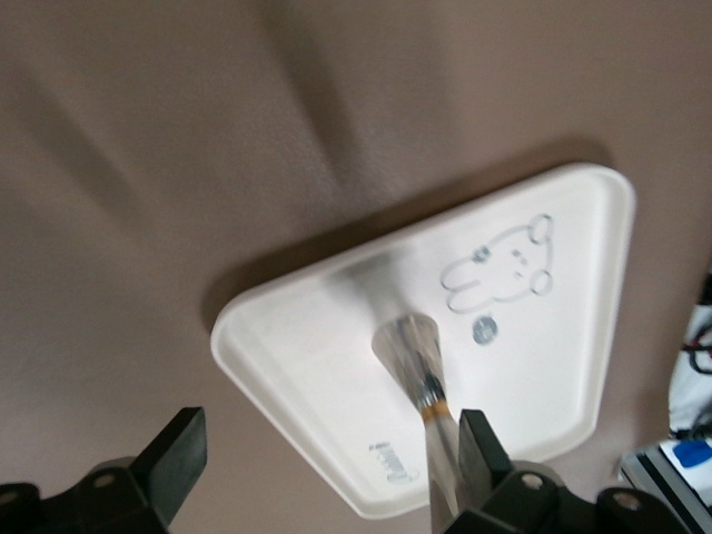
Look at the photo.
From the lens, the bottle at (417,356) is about 23.3 centimeters away.
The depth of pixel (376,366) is 26.8 centimeters.
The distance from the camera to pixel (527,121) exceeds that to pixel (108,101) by 4.1 centimeters.
